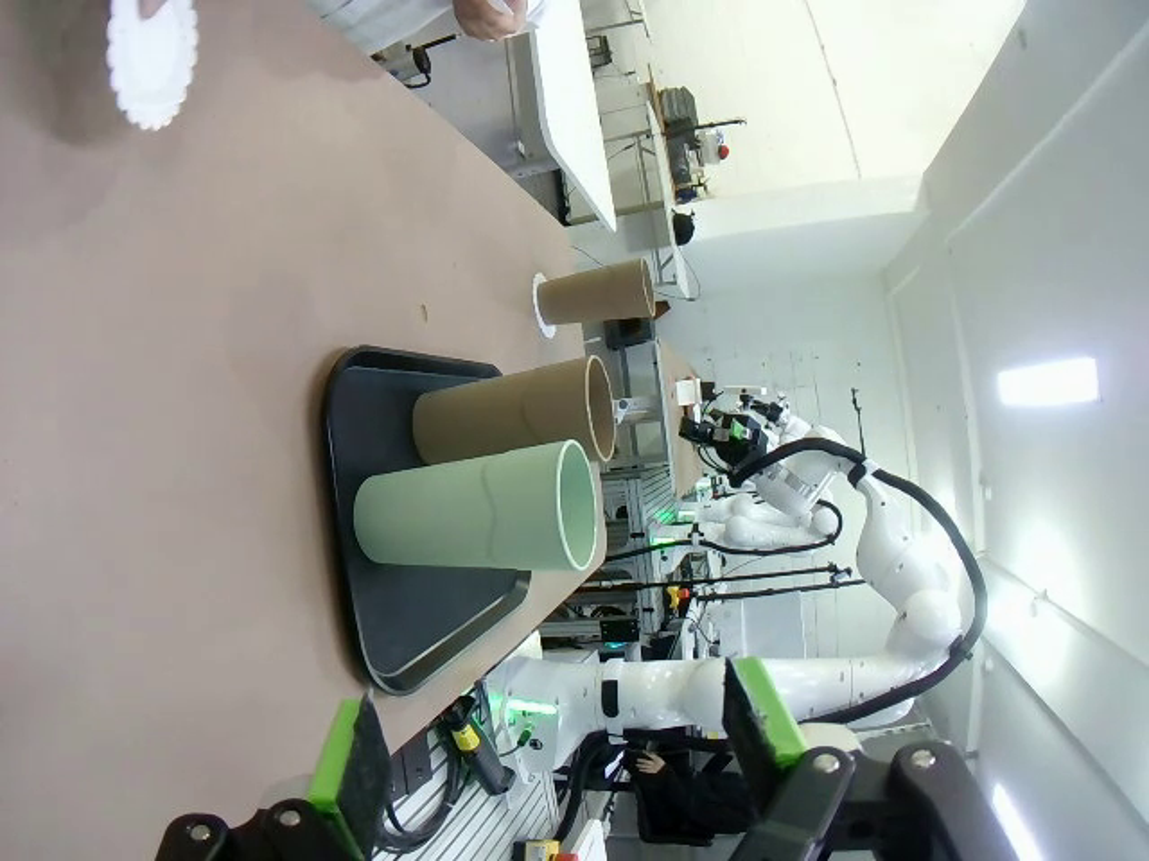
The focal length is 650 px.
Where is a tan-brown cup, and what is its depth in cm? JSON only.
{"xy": [561, 402], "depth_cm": 47.9}
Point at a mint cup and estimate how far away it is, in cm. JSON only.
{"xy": [516, 510], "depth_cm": 38.7}
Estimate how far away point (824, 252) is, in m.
4.410
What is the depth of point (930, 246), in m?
3.821
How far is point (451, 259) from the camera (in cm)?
67.2
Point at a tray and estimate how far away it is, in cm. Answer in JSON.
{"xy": [413, 614], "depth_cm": 51.8}
